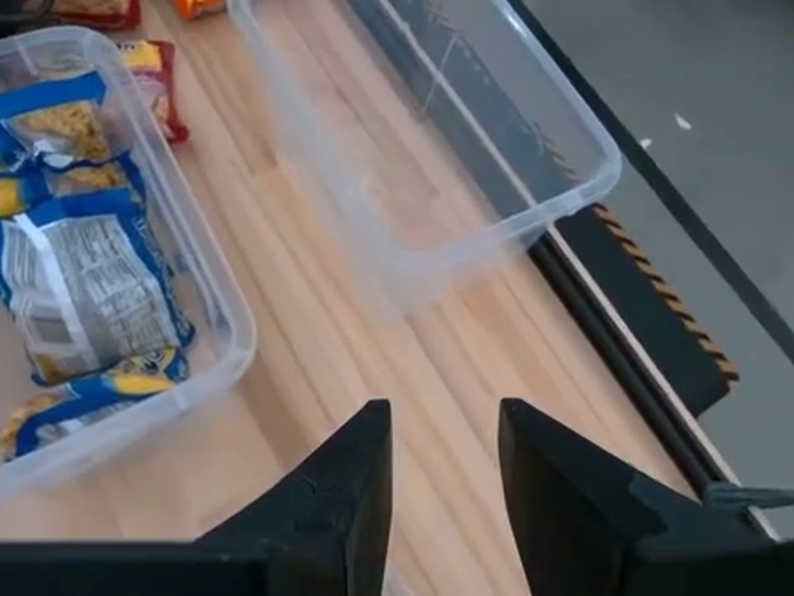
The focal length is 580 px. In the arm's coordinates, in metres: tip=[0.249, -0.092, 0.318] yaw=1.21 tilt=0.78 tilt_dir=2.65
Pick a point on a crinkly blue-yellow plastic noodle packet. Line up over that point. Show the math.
Crinkly blue-yellow plastic noodle packet: pixel (89, 398)
Spot straight below the gripper: (351, 535)
Error right in the image ≈ -0.154 m
Error up in the image ≈ 0.060 m
Image right, in the arm's axes = (cos(yaw), sin(yaw)) = (cos(1.21), sin(1.21)) = (0.353, 0.936)
Image up, in the arm's axes = (-sin(yaw), cos(yaw)) = (-0.936, 0.353)
Move = error right × image right + error up × image up = -0.154 × (0.353, 0.936) + 0.060 × (-0.936, 0.353) = (-0.111, -0.123) m
Target = tip + move = (0.249, -0.092) + (-0.111, -0.123) = (0.138, -0.215) m
Distance to move = √((-0.111)² + (-0.123)²) = 0.166 m
Lined up before the move (within 0.02 m)? 0.166 ≥ 0.02, so no
